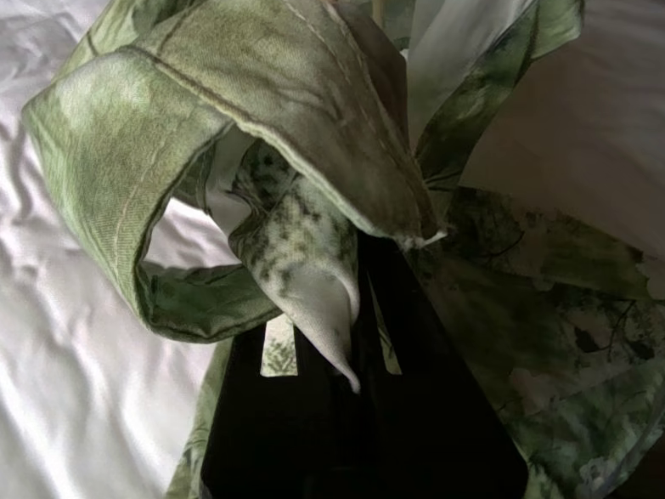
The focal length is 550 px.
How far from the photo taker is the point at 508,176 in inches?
20.90

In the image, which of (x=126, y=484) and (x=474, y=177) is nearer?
(x=126, y=484)

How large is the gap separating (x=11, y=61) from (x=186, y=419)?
406mm

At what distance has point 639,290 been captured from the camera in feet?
1.630

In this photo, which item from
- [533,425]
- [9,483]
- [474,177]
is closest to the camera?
[9,483]

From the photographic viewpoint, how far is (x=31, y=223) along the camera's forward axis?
45.6cm

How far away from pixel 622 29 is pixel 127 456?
2.109 ft

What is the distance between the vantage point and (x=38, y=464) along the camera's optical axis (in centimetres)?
37.9

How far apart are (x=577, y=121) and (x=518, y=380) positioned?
0.884 feet

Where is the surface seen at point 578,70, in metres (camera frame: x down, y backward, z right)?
(-0.185, -0.588, 0.250)

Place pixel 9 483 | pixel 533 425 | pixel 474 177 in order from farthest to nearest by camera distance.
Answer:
1. pixel 474 177
2. pixel 533 425
3. pixel 9 483

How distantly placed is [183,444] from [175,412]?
0.078ft

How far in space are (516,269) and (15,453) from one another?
427 millimetres

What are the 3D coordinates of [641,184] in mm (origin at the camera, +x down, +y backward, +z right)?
(-62, -544, 286)

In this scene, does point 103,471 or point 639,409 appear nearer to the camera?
point 103,471

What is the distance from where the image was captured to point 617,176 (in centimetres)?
54.4

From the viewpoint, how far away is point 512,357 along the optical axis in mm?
463

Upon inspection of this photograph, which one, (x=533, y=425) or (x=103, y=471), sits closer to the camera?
(x=103, y=471)

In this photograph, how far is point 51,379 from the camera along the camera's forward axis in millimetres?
404

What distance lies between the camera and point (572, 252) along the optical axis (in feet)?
1.646

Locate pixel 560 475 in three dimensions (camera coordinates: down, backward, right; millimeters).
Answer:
(173, -445, 172)

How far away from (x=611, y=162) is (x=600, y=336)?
174mm

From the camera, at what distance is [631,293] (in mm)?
495
